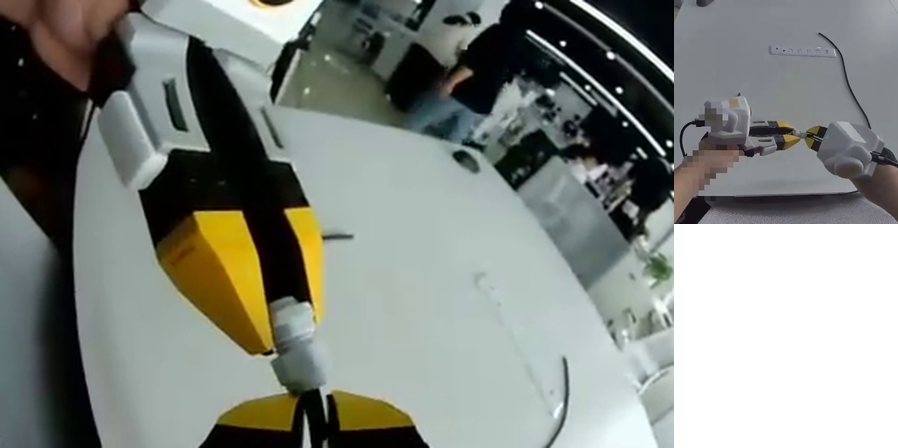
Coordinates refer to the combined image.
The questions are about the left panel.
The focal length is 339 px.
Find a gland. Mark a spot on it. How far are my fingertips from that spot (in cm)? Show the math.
Where the fingertips would meet: at (314, 384), depth ~ 12.5 cm
Gland: at (296, 348), depth ~ 10.8 cm
Forward = object depth - fingertip depth = 10.8 - 12.5 = -1.7 cm
Right of the fingertips ~ -0.6 cm
Down from the fingertips ~ -2.2 cm
Distance = sqrt(forward**2 + right**2 + down**2) = sqrt((-1.7)**2 + (-0.6)**2 + (-2.2)**2) = 2.8 cm
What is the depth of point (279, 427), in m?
0.079
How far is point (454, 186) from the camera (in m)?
0.766
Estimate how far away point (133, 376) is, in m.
0.237
